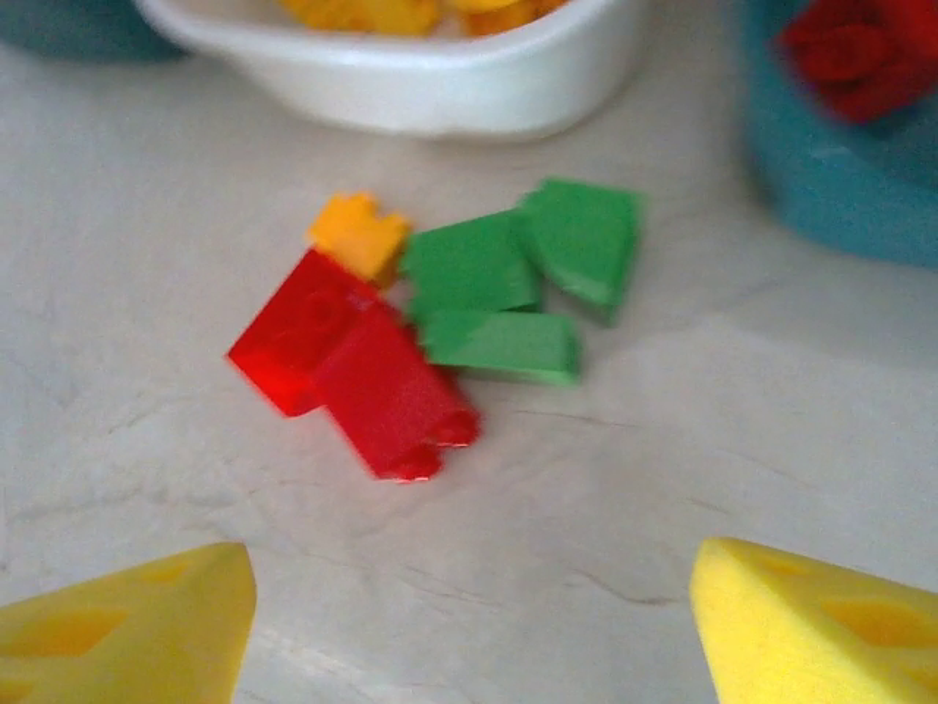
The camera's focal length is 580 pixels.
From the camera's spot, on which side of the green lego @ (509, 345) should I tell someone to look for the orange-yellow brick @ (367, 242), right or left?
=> left
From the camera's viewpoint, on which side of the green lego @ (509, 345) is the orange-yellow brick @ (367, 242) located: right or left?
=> left
